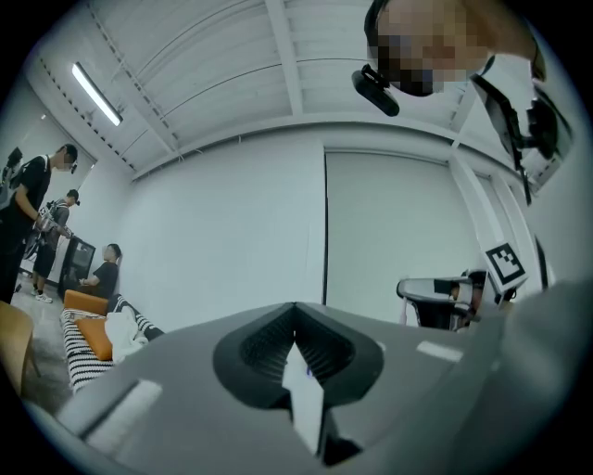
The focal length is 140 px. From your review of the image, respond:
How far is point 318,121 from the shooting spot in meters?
1.18

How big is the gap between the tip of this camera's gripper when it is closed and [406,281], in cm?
17.6

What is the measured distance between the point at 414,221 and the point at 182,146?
3.10m

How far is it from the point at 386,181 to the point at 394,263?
0.74 m

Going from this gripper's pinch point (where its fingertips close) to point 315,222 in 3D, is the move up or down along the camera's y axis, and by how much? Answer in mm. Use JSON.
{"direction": "up", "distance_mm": 140}

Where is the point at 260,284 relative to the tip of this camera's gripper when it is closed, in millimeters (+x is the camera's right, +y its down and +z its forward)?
(-212, 223, 654)

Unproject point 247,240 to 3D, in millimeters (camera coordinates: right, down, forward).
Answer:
(-321, 31, 896)

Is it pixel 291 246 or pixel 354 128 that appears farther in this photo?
pixel 354 128

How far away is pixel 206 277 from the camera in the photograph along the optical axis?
84.2cm

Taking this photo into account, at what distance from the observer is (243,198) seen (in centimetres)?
106.7

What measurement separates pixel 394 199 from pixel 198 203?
1.76m

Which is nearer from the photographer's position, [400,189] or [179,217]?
[400,189]

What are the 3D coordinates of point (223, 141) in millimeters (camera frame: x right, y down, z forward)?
(-1006, -1313, 1593)

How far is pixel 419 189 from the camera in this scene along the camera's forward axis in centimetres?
100.4

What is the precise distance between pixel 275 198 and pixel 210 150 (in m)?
1.51

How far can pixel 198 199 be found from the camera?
3.902 feet

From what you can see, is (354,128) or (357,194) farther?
(354,128)

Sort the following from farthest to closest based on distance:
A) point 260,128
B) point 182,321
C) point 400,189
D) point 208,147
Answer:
point 208,147 → point 260,128 → point 400,189 → point 182,321

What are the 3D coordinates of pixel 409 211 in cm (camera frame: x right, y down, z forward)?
(91.9, -20.5, 95.2)

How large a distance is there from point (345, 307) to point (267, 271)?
0.54m

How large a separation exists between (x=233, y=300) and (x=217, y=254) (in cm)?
34.4

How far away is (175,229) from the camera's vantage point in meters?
1.10

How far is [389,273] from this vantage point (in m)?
0.82

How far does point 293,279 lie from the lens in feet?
2.45

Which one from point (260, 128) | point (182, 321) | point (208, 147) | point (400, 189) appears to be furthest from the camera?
point (208, 147)

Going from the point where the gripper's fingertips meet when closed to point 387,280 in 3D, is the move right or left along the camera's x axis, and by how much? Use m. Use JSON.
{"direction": "right", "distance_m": 0.597}

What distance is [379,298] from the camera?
2.559 feet
